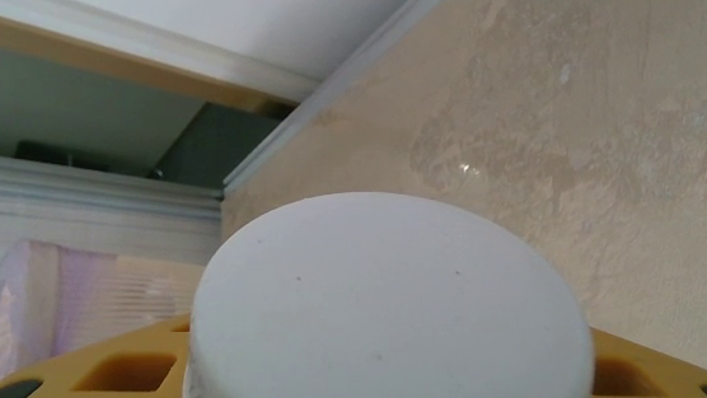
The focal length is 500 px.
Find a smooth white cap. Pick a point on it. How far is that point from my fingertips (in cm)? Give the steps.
Where the fingertips would meet: pixel (369, 326), depth ≈ 9.4 cm
Smooth white cap: pixel (366, 323), depth ≈ 5.5 cm
Forward = object depth − fingertip depth = 5.5 − 9.4 = -3.9 cm
Right of the fingertips ≈ -0.1 cm
Down from the fingertips ≈ -1.4 cm
Distance = √(forward² + right² + down²) = √((-3.9)² + (-0.1)² + (-1.4)²) = 4.1 cm
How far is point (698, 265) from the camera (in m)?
0.293
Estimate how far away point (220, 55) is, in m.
0.703
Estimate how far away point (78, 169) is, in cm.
77.7
